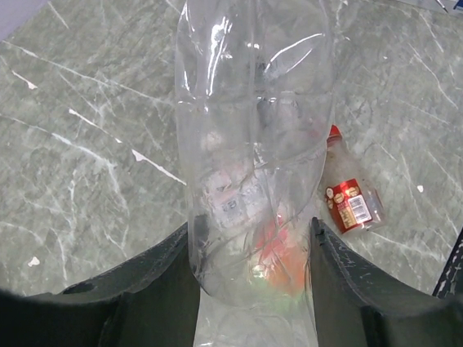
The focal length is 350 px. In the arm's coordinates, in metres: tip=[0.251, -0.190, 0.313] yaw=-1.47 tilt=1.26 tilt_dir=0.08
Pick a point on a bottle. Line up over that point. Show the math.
Bottle: at (353, 202)
Where the gripper would land: (256, 290)
Error right in the picture ≈ 0.111 m
Error up in the picture ≈ 0.096 m
Picture right, in the arm's axes = (cos(yaw), sin(yaw)) = (cos(-1.47), sin(-1.47)) = (0.101, -0.995)
Picture up, in the arm's axes = (-sin(yaw), cos(yaw)) = (0.995, 0.101)
Move = error right · picture right + error up · picture up = 0.111 · (0.101, -0.995) + 0.096 · (0.995, 0.101) = (0.107, -0.101) m
Target = tip + move = (0.251, -0.190) + (0.107, -0.101) = (0.358, -0.291) m
Length of the move = √(0.107² + (-0.101)²) = 0.147 m
Lined up to begin with (within 0.02 m)? 0.147 ≥ 0.02, so no
